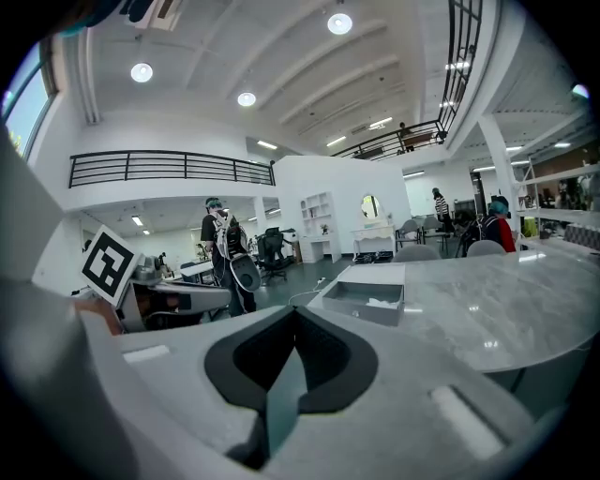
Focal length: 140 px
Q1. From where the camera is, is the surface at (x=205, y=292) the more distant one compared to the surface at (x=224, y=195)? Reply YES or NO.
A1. NO.

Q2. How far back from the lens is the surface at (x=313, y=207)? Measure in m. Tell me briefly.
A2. Looks like 4.17 m.

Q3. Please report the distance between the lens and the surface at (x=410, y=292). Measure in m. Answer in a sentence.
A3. The camera is 0.41 m from the surface at (x=410, y=292).

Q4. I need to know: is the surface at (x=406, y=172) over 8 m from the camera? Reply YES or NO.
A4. NO.

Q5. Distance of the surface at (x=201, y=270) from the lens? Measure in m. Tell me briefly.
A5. Somewhere near 1.55 m.

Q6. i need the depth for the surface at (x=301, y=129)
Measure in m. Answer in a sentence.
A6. The camera is 6.53 m from the surface at (x=301, y=129).

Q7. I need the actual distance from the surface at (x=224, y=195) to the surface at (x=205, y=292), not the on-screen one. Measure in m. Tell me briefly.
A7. About 4.33 m apart.

